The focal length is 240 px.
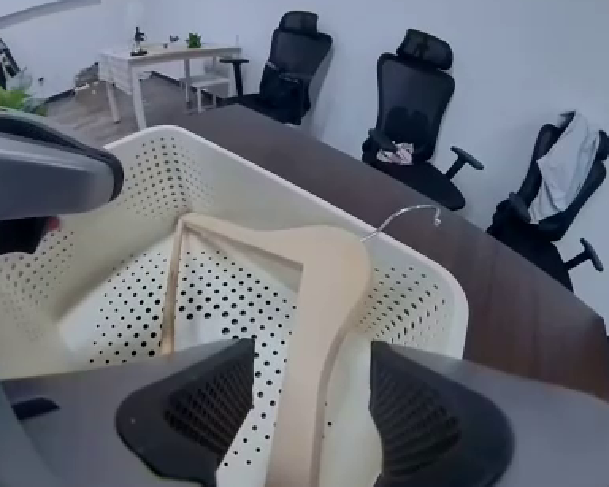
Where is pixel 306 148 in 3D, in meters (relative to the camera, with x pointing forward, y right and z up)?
(0.565, 0.005, 0.234)

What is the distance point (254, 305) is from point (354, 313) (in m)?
0.174

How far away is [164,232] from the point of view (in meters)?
0.323

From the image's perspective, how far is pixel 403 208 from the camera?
46.1cm

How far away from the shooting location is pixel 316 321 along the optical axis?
0.136 meters

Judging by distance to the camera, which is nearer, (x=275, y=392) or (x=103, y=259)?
(x=275, y=392)

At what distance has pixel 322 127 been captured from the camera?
6.265 feet

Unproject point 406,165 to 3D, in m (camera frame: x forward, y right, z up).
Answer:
(1.307, 0.604, 0.457)

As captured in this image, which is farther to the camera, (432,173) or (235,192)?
(432,173)

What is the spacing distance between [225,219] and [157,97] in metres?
3.497

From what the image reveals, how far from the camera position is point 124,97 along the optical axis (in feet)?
8.359

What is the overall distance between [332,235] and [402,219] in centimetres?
30.7

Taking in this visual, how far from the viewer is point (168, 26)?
2364 mm

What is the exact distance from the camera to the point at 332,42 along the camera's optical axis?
1.400 metres

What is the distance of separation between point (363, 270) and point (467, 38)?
1.685 m

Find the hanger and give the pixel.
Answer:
(325, 284)

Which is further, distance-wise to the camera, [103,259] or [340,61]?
[340,61]

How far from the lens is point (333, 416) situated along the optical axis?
0.212m
